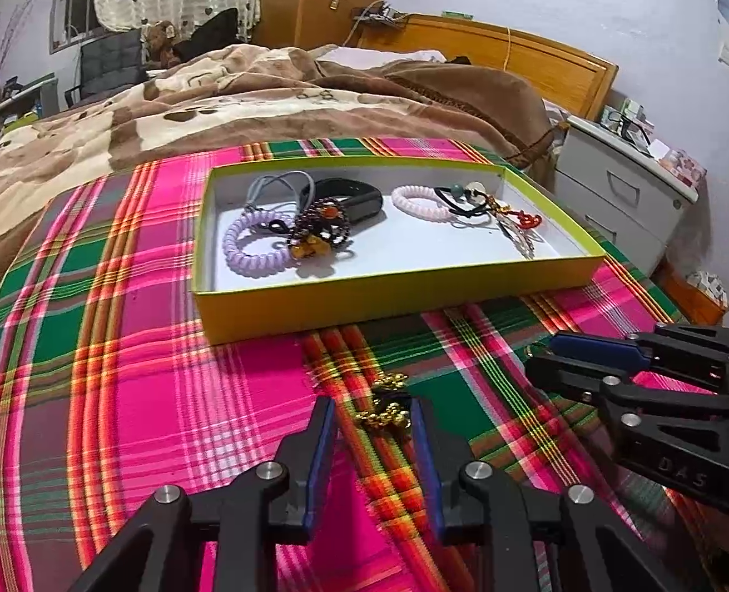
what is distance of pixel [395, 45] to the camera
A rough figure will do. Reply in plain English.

That's 1510 millimetres.

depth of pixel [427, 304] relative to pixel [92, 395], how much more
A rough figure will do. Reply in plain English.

Around 64 millimetres deeper.

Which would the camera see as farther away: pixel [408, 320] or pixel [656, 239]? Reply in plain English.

I'd go with pixel [656, 239].

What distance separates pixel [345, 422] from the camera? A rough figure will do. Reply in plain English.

It's roughly 137 millimetres from the lens.

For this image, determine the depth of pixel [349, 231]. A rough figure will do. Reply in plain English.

Somewhere near 227 millimetres.

